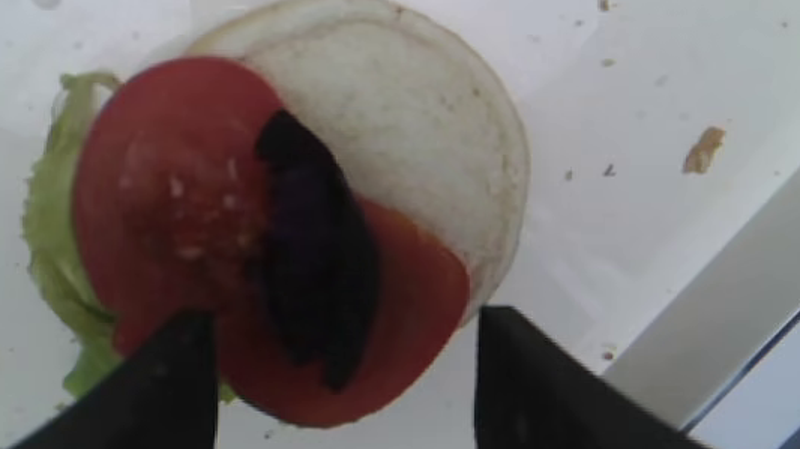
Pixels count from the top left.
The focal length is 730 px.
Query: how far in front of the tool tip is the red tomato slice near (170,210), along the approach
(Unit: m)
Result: 0.030 meters
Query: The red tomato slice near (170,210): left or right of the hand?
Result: Left
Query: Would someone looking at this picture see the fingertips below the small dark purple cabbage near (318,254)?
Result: Yes
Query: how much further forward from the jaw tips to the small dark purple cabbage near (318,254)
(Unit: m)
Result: 0.022 meters
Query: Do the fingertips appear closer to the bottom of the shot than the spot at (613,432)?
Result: No
